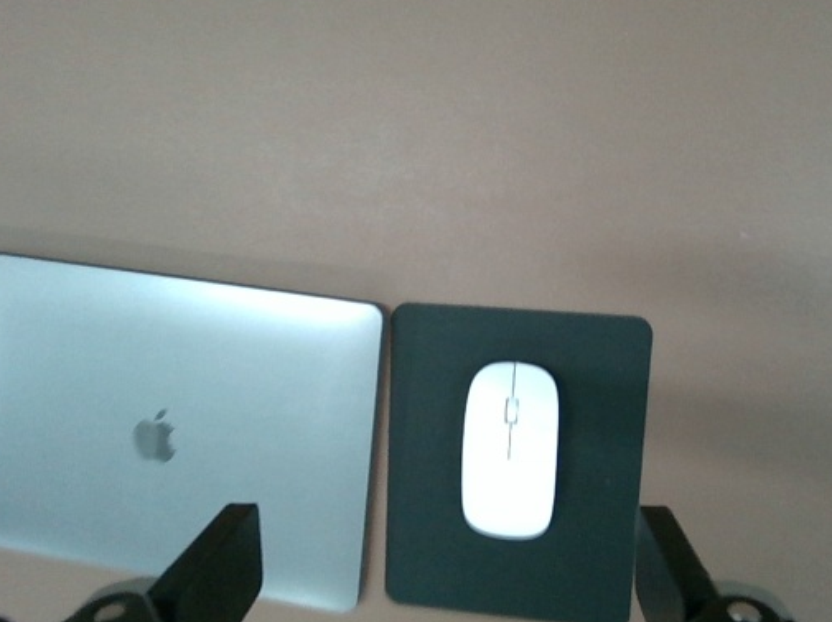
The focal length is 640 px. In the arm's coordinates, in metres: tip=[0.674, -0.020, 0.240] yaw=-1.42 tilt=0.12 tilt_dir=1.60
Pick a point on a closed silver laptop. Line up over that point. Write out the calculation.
Closed silver laptop: at (56, 392)
Going straight down, the gripper lands at: (515, 372)
Offset right in the picture ~ -0.313 m
Offset up in the picture ~ -0.017 m
Picture right, in the arm's axes = (cos(yaw), sin(yaw)) = (cos(-1.42), sin(-1.42)) = (0.150, -0.989)
Picture up, in the arm's axes = (-sin(yaw), cos(yaw)) = (0.989, 0.150)
Move = offset right * picture right + offset up * picture up = -0.313 * (0.150, -0.989) + (-0.017) * (0.989, 0.150) = (-0.064, 0.307) m
New position = tip + move = (0.674, -0.020) + (-0.064, 0.307) = (0.610, 0.287) m
Distance to move = sqrt((-0.064)**2 + 0.307**2) = 0.314 m
Lined up before the move (within 0.02 m)? 0.314 >= 0.02, so no
